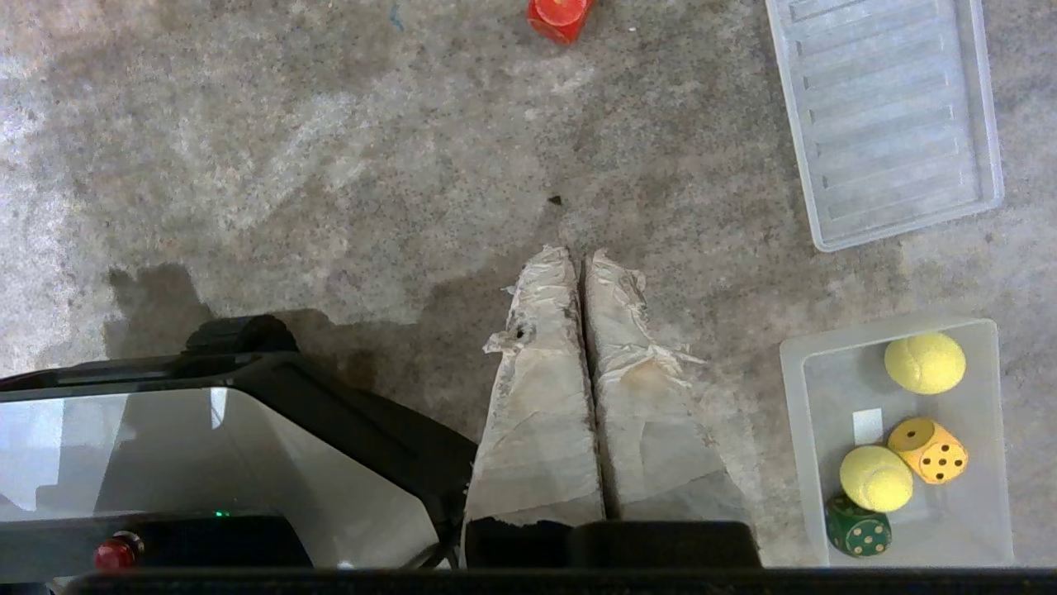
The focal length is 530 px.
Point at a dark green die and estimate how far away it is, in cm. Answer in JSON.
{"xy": [856, 525], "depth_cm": 55.0}
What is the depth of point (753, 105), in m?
0.519
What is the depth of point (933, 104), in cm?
50.8
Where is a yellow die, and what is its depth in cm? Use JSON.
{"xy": [922, 443], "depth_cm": 53.2}
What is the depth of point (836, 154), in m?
0.523
